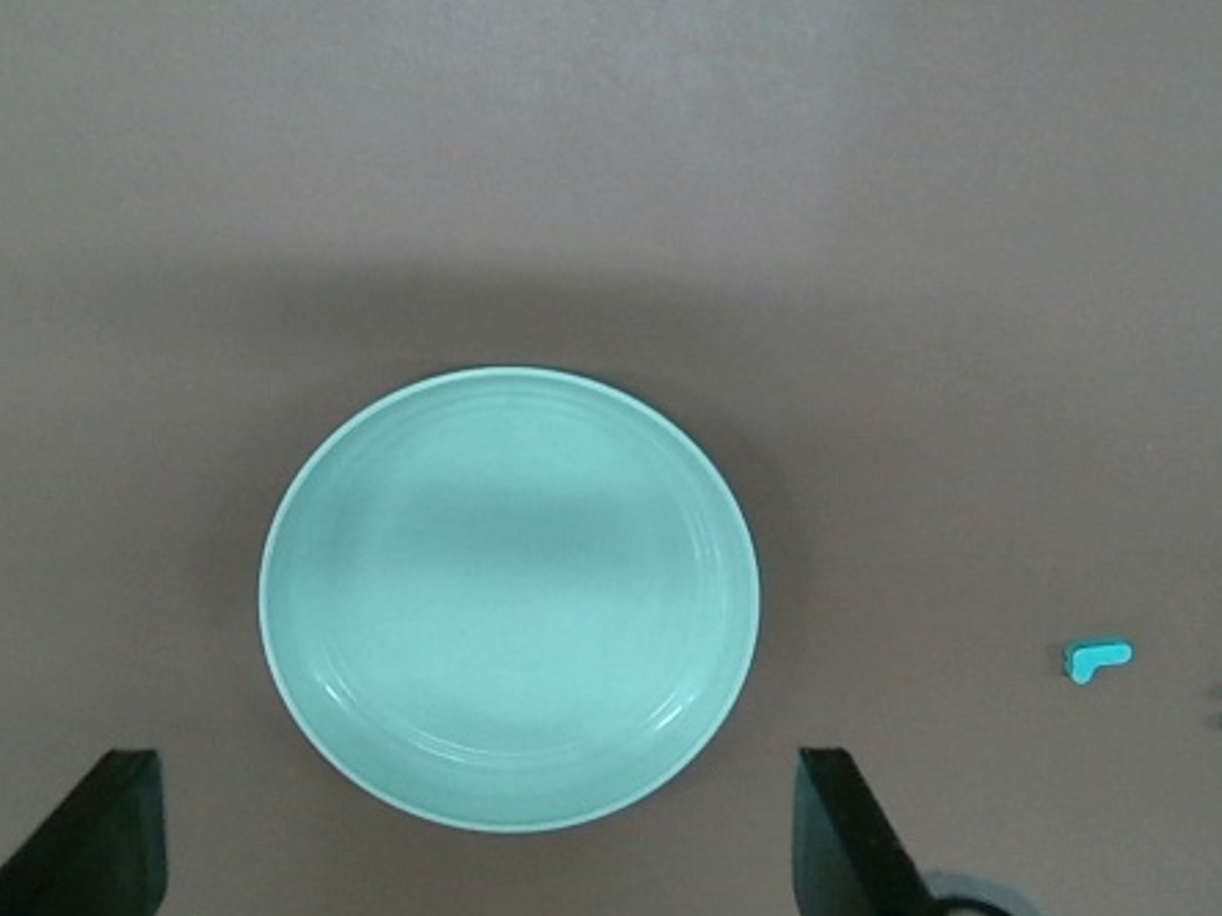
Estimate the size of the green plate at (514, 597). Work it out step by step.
Physical span ≈ 19.6 cm
Edge pixels: (260, 600), (757, 600)
Span in the image = 757 − 260 = 497 px
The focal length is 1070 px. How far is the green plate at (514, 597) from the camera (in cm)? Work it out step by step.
Depth = focal length × physical span / span in the image = 1070 × 19.6 / 497 = 42.2 cm
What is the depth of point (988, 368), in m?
0.431
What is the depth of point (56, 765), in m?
0.462
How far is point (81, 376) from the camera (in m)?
0.426
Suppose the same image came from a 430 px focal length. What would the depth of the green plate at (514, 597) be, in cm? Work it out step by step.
Depth = focal length × physical span / span in the image = 430 × 19.6 / 497 = 17.0 cm
